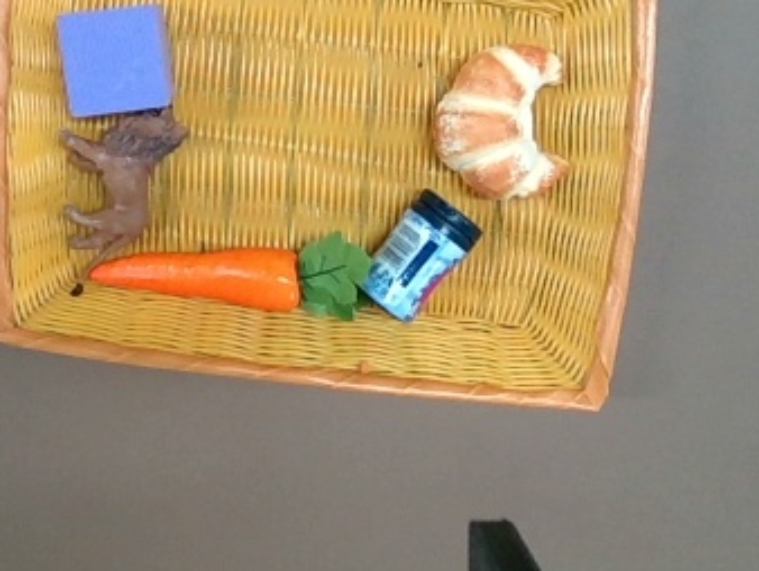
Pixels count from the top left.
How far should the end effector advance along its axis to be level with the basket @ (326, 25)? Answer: 42.4 cm.
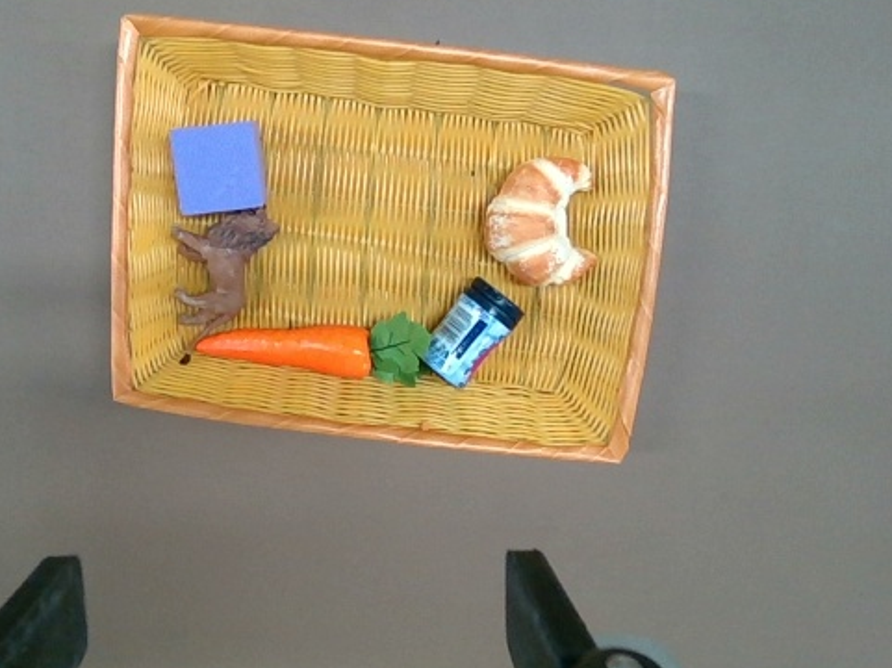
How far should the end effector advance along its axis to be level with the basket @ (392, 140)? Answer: 41.7 cm.
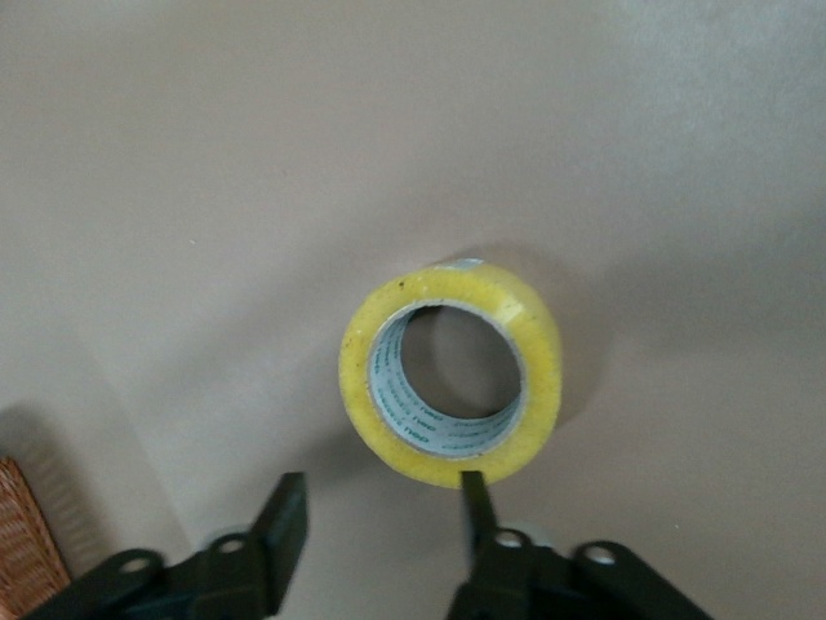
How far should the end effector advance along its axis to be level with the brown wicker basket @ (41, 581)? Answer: 19.7 cm.
